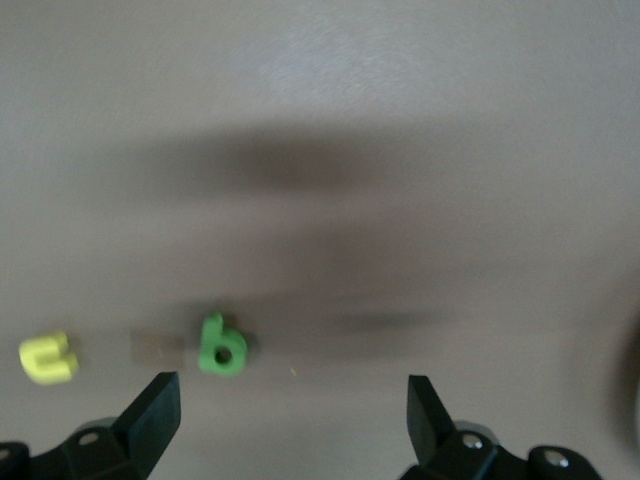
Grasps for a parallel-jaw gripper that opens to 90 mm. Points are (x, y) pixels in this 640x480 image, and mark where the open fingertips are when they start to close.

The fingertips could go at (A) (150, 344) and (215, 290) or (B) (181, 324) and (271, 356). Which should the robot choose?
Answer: B

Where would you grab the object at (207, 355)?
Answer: [[182, 339], [266, 351]]

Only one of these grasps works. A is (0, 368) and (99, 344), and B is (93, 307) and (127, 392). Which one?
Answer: A

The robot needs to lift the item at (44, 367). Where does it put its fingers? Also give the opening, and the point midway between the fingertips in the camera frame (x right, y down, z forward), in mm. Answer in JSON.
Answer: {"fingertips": [[41, 319], [60, 393]], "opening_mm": 48, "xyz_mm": [-151, 65, 213]}

